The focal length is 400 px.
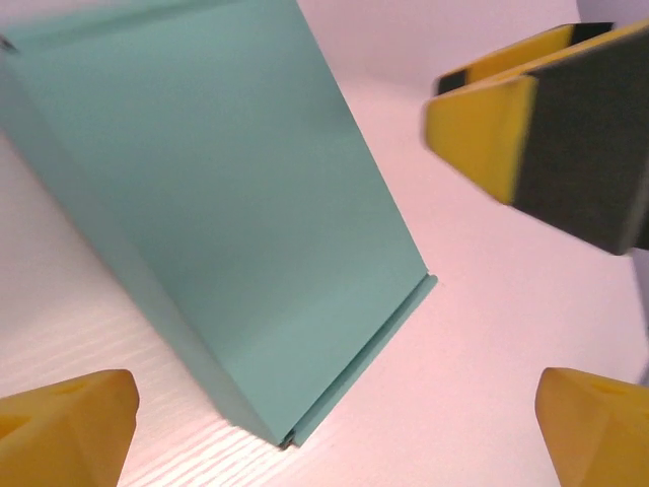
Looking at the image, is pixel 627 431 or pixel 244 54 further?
pixel 244 54

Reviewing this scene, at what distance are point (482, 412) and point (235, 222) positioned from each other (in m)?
0.244

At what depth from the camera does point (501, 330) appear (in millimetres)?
309

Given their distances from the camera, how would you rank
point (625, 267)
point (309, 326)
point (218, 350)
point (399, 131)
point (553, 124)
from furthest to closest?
point (625, 267) → point (399, 131) → point (309, 326) → point (218, 350) → point (553, 124)

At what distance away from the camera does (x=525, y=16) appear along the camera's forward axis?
0.390 meters

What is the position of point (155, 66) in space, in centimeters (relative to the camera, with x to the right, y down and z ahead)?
(-5.0, -5.3, 11.8)

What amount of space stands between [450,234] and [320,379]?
6.74 inches

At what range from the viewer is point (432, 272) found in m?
0.263

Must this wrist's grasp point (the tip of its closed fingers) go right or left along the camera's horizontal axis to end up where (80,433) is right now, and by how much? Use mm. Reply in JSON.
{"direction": "left", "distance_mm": 48}

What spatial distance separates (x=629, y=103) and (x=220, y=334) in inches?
4.63

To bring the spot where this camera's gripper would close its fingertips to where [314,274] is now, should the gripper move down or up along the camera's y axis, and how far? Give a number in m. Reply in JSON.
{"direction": "up", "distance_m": 0.023}

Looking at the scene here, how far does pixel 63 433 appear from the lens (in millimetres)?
70

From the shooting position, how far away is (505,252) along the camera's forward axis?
32.4 centimetres

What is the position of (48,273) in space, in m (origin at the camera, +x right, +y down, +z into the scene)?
(-0.093, 0.010, 0.134)

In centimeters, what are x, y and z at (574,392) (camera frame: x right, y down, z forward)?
(5.1, 3.0, 7.9)

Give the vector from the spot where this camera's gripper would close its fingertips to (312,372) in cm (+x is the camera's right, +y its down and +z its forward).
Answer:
(-0.5, 1.2, 5.2)

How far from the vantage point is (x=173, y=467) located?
153 millimetres

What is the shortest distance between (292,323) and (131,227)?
0.062 metres

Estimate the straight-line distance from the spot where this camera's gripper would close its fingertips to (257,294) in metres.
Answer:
0.049

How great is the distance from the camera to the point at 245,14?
13.9 cm

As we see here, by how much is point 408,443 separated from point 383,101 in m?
0.208

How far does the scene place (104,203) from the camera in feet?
0.351

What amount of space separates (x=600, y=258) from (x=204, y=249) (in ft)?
1.597

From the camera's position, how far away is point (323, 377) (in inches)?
5.82

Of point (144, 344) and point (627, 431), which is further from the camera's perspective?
point (144, 344)

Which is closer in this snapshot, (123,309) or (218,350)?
(218,350)

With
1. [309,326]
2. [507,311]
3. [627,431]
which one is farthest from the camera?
[507,311]
